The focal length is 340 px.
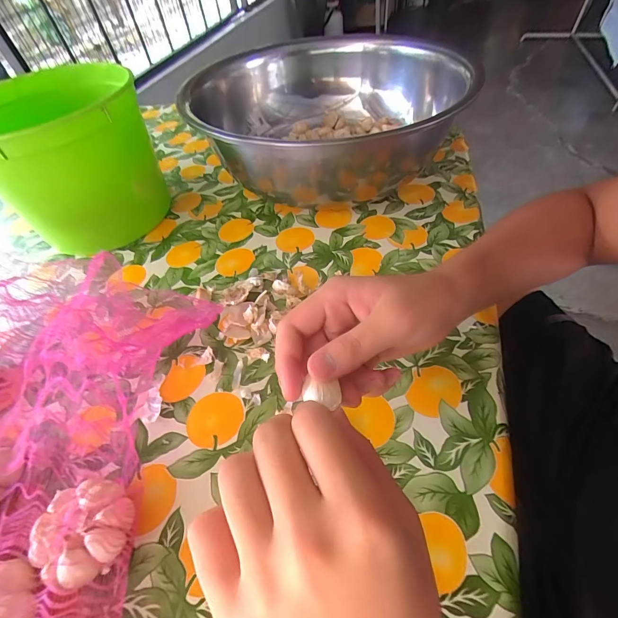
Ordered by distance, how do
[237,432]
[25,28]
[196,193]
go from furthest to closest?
[25,28] > [196,193] > [237,432]

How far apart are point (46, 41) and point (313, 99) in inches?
66.38

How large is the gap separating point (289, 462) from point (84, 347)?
29.7 centimetres

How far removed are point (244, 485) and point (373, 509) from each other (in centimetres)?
5.6

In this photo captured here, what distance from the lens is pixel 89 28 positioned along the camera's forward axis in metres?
1.44

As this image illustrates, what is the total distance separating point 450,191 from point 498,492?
0.37m

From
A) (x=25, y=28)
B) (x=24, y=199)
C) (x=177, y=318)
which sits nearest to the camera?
(x=177, y=318)

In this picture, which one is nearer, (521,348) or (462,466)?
(462,466)

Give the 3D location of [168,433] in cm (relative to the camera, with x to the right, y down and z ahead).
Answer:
(-11.8, 10.4, 28.5)

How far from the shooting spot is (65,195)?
0.39 m

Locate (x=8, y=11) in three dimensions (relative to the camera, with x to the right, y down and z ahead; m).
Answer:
(-1.177, -1.168, 1.331)

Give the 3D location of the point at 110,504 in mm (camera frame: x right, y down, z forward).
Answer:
(-135, 132, 229)

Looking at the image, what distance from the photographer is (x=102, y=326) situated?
0.36 m

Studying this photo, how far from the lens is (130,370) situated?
32.4cm

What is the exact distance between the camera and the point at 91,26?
1.44m

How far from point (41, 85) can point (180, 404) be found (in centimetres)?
43.4

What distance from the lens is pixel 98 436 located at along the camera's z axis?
0.29 m

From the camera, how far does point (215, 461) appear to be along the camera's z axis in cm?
26.8

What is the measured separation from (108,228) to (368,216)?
34.5 cm

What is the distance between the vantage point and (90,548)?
21.4 cm

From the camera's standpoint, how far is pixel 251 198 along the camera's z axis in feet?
1.62

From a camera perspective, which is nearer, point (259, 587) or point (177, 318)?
point (259, 587)

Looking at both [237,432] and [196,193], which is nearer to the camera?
[237,432]
